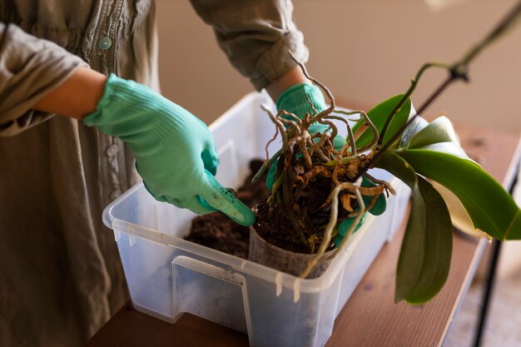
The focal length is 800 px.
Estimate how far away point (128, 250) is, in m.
0.922
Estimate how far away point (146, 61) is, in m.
1.048
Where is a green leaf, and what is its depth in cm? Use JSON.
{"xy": [421, 236], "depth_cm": 81.8}
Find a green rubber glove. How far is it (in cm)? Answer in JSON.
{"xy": [166, 149], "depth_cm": 84.3}
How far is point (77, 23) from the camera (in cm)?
90.5
